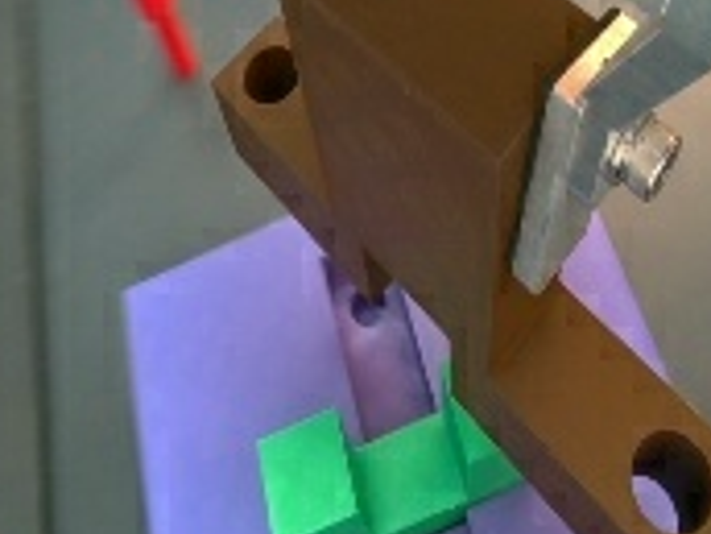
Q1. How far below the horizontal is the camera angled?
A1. 62 deg

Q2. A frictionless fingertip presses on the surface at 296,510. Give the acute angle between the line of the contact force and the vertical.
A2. 1 deg

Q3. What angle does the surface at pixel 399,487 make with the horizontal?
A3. 1 deg

